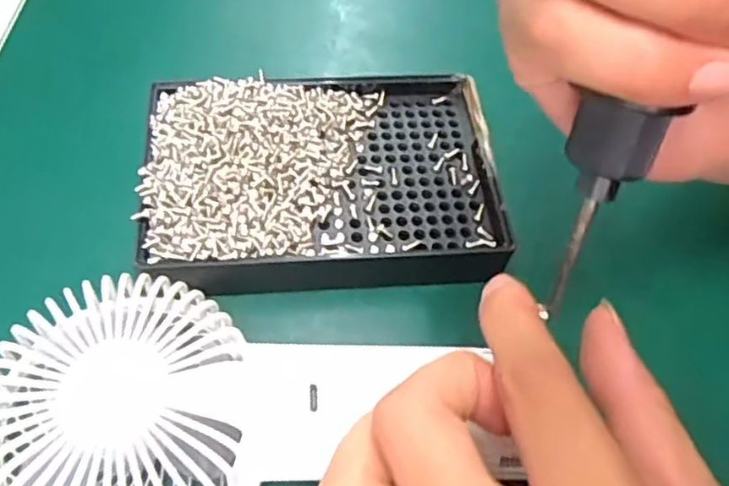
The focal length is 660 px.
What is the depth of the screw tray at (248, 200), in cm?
26.2
